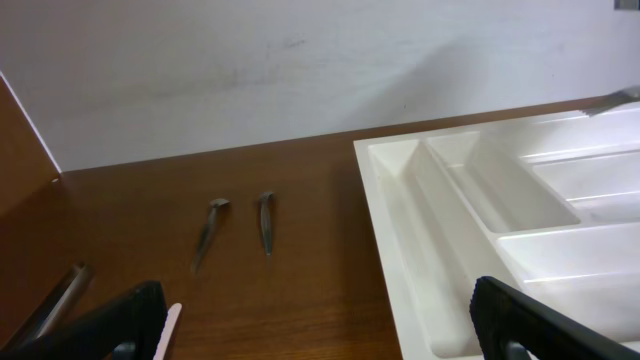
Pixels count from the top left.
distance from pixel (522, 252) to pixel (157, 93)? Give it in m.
Approximately 0.609 m

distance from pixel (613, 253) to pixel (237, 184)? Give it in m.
Approximately 0.453 m

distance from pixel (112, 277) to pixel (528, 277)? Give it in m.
Approximately 0.430 m

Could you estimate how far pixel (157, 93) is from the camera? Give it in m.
Approximately 0.590 m

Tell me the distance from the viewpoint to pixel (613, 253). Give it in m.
Approximately 0.279 m

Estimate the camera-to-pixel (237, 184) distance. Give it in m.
Approximately 0.509 m

